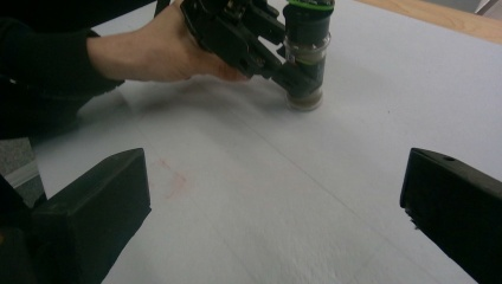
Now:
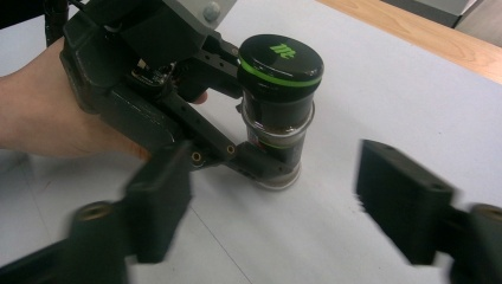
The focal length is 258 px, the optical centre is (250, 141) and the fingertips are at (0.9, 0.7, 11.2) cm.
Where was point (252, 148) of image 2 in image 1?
[290, 65]
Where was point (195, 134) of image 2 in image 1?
[258, 50]
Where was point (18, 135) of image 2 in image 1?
[147, 61]
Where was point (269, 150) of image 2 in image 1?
[302, 68]
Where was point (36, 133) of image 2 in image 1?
[156, 60]
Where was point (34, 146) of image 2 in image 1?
[154, 70]
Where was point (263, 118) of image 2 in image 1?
[298, 38]
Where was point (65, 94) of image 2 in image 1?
[175, 34]
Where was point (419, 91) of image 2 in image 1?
[414, 47]
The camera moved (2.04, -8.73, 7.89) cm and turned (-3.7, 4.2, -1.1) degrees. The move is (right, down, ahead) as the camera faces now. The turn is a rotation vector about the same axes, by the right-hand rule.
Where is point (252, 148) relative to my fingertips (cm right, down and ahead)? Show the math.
Same point in image 1: (290, 65)
Lens distortion: small
Corrected for the turn = (290, 65) rotated by (3.7, -4.2, 1.1) degrees = (273, 48)
Parallax in y = 48 - 148 = -100 px
Pixels from centre = 48 - 141 = -93 px
Depth = (focal length * move down - pixels from centre * move ahead) / parallax = (258 * (-8.73) - (-93) * 7.89) / (-100) = (-2252.34 - (-733.77)) / (-100) = -1518.57 / (-100) = 15.2 cm
Right of the camera = (x - centre x) * depth / focal length = (252 - 250) * 15.2 / 258 = 0.1 cm
Down from the camera = (y - centre y) * depth / focal length = (148 - 141) * 15.2 / 258 = 0.4 cm
From the fingertips = (right, down, depth) - fingertips = (0.1, 0.4, 15.2) - (0.9, 0.7, 11.2) = (-0.8, -0.3, 4.0) cm
Would the fingertips close on that exact spot? no
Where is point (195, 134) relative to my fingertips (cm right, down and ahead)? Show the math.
Same point in image 1: (258, 50)
Lens distortion: small
Corrected for the turn = (258, 50) rotated by (3.7, -4.2, 1.1) degrees = (241, 31)
Parallax in y = 31 - 134 = -103 px
Pixels from centre = 31 - 141 = -110 px
Depth = (focal length * move down - pixels from centre * move ahead) / parallax = (258 * (-8.73) - (-110) * 7.89) / (-103) = (-2252.34 - (-867.9)) / (-103) = -1384.44 / (-103) = 13.4 cm
Right of the camera = (x - centre x) * depth / focal length = (195 - 250) * 13.4 / 258 = -2.9 cm
Down from the camera = (y - centre y) * depth / focal length = (134 - 141) * 13.4 / 258 = -0.4 cm
From the fingertips = (right, down, depth) - fingertips = (-2.9, -0.4, 13.4) - (0.9, 0.7, 11.2) = (-3.8, -1.1, 2.2) cm
Would the fingertips close on that exact spot? no
